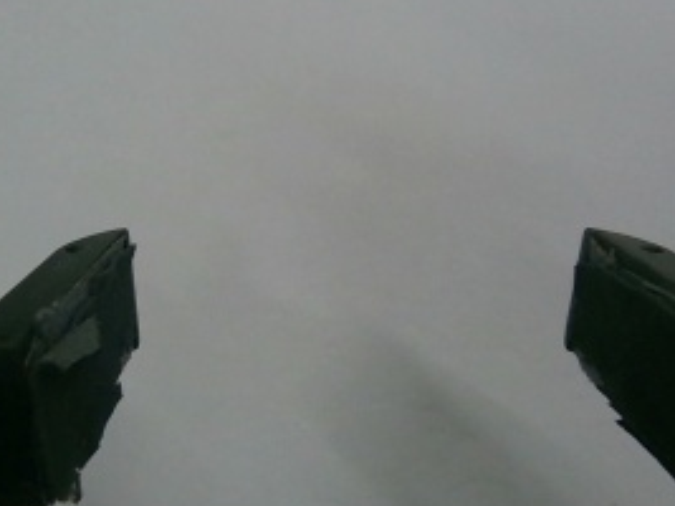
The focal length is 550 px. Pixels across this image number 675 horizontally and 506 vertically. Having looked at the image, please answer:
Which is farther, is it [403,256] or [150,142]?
[150,142]

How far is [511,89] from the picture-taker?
191 mm

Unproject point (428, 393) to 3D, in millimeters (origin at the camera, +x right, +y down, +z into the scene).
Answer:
(22, 34, 137)

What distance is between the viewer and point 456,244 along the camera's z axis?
15.9 centimetres

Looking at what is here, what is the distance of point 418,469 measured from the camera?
0.128m

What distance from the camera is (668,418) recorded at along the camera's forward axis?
0.078m

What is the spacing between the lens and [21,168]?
17.9 centimetres

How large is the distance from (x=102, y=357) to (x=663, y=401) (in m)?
0.080

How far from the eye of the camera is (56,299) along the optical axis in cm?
7.0

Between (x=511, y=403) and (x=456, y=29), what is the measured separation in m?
0.141

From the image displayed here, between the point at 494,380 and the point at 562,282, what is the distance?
0.035m

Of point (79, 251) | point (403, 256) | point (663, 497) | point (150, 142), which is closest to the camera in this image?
point (79, 251)

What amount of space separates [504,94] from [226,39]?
0.106 meters

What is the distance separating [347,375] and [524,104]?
11.1 cm

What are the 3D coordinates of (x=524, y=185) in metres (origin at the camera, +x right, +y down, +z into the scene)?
(0.056, -0.020, 0.169)

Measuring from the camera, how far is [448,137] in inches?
7.10

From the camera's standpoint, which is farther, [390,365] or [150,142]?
[150,142]

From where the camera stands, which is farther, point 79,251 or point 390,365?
point 390,365

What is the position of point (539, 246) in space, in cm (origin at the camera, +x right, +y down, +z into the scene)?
(5.6, -0.2, 15.8)

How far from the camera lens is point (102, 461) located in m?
0.129

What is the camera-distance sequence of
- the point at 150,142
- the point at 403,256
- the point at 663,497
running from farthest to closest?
the point at 150,142, the point at 403,256, the point at 663,497

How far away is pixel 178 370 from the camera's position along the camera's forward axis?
141 millimetres

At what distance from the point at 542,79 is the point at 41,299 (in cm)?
17.7
